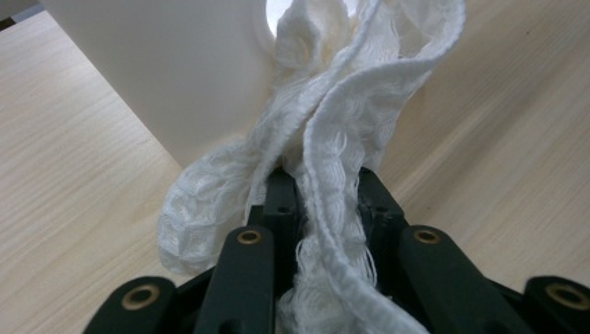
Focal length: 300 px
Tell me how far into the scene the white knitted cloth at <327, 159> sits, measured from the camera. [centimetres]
9.0
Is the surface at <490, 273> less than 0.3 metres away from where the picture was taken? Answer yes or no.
yes
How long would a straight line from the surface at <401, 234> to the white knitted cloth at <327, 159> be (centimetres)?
3.0
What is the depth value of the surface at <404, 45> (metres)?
0.102
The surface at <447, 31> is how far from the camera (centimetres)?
9.5
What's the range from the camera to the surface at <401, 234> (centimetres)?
7.4
